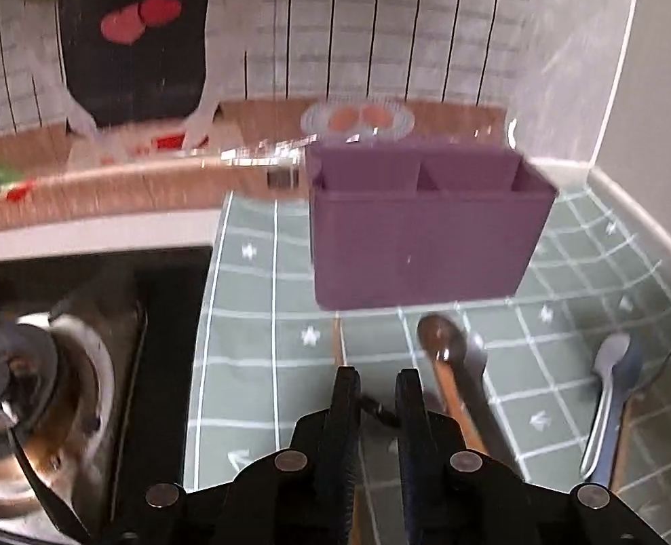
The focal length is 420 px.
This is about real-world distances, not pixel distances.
Let me check the distance from the point at 543,160 to the point at 89,32.
=> 537 mm
Let me check the distance from the point at 342,32 to the point at 477,81.
=> 152 mm
Let me check the distance from the point at 613,463 to the point at 391,132.
=> 374 mm
